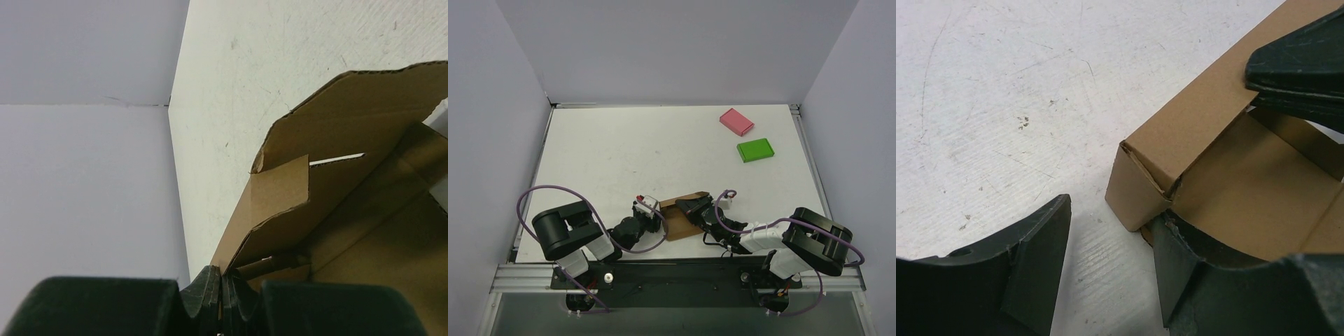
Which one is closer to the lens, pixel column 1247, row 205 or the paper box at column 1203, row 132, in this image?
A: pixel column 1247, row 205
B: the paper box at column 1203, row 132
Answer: B
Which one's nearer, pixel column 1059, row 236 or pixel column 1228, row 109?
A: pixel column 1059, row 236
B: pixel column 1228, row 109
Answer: B
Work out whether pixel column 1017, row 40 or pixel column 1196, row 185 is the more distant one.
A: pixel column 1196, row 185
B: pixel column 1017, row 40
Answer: B
